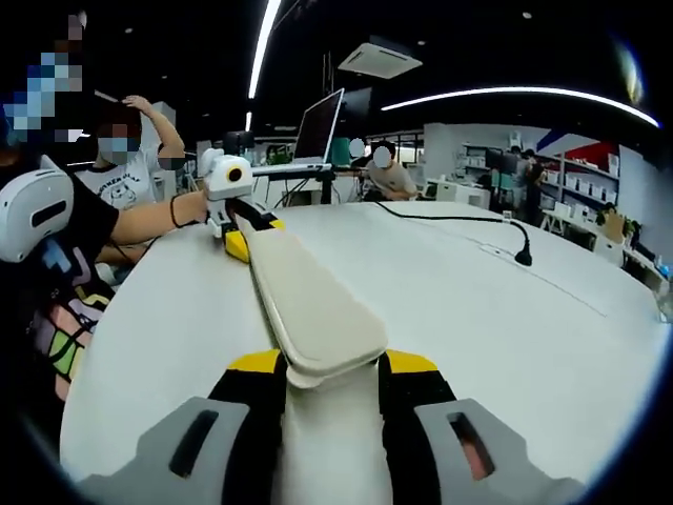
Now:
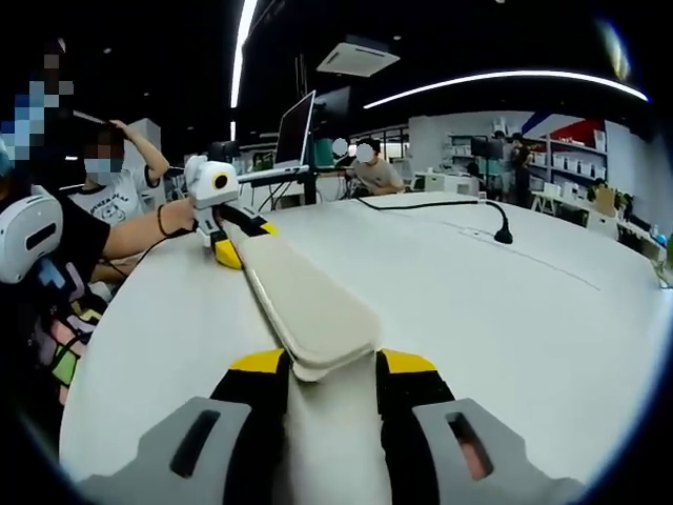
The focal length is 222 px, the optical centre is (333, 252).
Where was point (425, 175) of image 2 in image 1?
[437, 182]
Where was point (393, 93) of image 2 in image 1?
[412, 97]
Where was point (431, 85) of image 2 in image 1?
[450, 93]
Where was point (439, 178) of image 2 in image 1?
[451, 187]
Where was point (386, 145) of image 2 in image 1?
[400, 149]
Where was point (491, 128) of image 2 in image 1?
[507, 142]
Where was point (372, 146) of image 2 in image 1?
[390, 150]
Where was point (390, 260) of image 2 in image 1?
[417, 272]
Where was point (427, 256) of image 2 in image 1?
[452, 271]
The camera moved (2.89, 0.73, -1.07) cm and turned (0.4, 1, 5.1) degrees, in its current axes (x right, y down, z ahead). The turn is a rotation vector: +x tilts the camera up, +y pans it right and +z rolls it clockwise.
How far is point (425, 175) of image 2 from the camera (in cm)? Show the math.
Match in image 1: (437, 182)
Lens distortion: too large to triangulate
Depth by eye ≈ 301.7 cm
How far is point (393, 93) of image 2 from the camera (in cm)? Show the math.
Match in image 1: (412, 97)
Lens distortion: too large to triangulate
Depth by eye ≈ 357.0 cm
